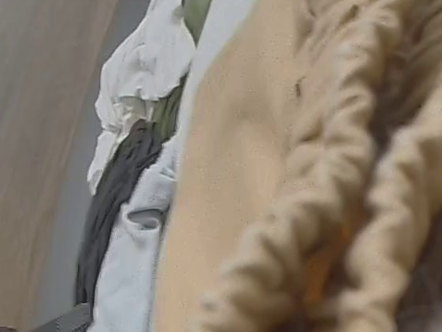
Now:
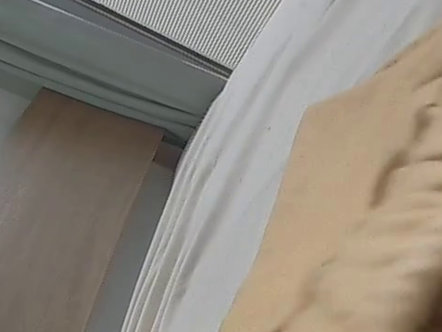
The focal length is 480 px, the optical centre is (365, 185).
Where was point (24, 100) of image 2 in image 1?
out of view
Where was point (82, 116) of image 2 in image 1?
out of view
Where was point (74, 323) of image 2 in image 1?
[82, 64]
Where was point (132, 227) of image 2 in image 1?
out of view
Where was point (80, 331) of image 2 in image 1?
[88, 71]
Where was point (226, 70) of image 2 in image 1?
out of view
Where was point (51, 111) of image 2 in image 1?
out of view
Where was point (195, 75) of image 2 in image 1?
out of view
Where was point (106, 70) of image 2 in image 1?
out of view
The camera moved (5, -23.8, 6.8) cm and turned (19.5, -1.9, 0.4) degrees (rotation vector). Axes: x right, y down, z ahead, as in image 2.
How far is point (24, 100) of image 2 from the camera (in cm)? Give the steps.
Same point in image 1: out of view, so can't triangulate
Estimated depth ~ 122.9 cm
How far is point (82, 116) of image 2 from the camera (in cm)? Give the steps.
Same point in image 1: out of view, so can't triangulate
Estimated depth ~ 124.2 cm
